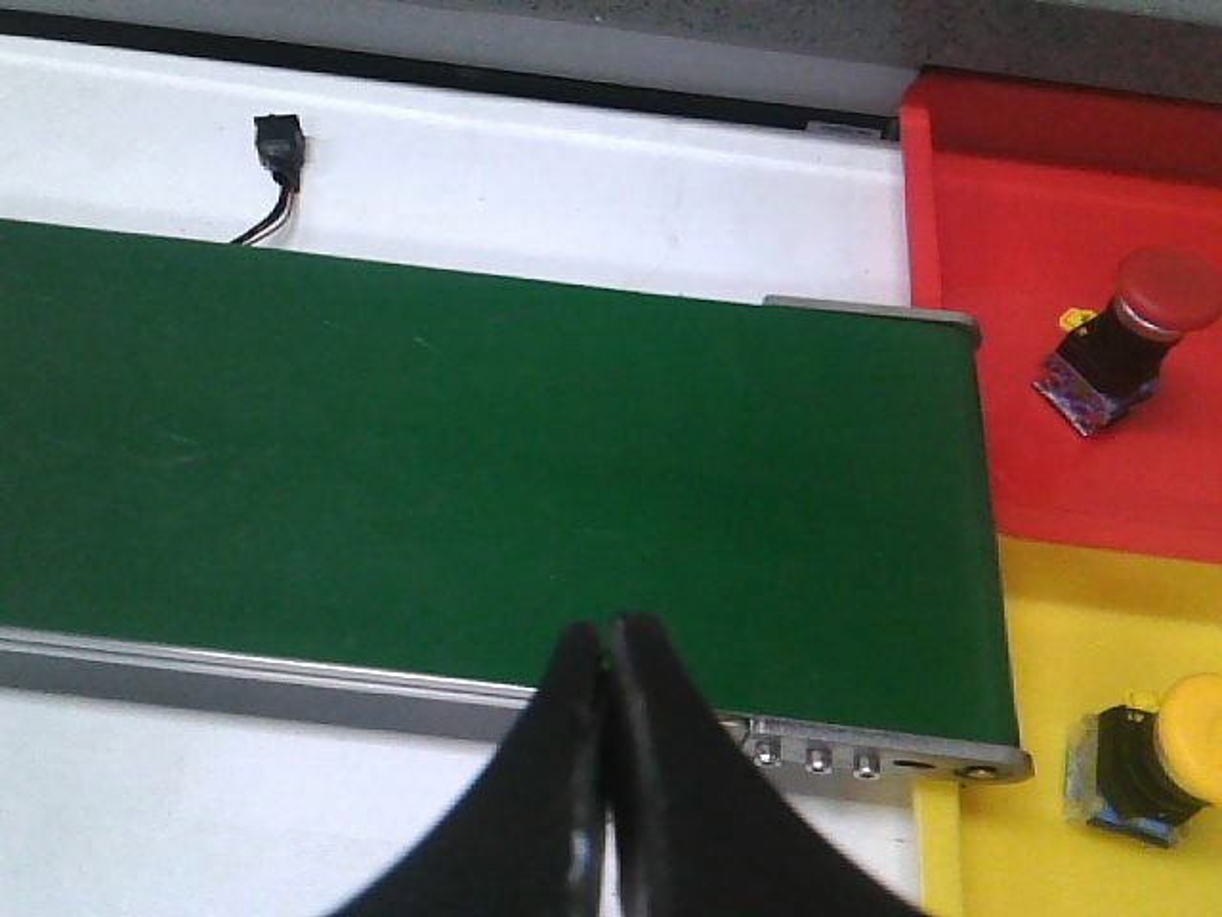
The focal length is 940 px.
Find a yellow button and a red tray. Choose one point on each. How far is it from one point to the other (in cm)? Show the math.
Yellow button: pixel (1190, 715), depth ≈ 26.7 cm
Red tray: pixel (1037, 182), depth ≈ 47.5 cm
Gap across the image ≈ 21.2 cm
Depth gap = 47.5 − 26.7 = 20.8 cm
Total distance = √(gap across the image² + depth gap²) = √(21.2² + 20.8²) = 29.7 cm
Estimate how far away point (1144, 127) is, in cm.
45.4
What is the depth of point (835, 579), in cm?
29.0
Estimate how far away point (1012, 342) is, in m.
0.425
